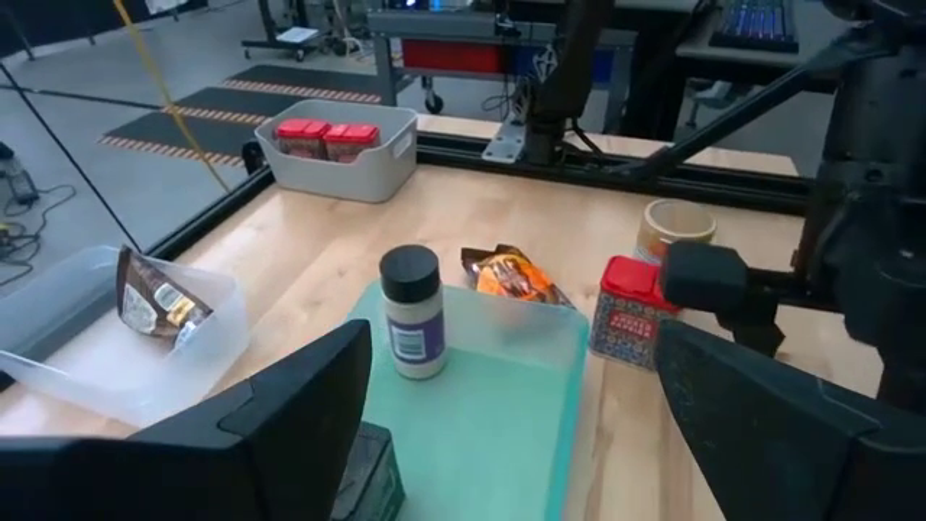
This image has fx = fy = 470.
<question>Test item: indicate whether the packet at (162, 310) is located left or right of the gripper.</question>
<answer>left</answer>
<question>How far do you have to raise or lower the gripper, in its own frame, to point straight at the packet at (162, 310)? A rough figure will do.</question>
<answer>down by 0.12 m</answer>
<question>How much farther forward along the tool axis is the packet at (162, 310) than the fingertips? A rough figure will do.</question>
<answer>0.28 m</answer>
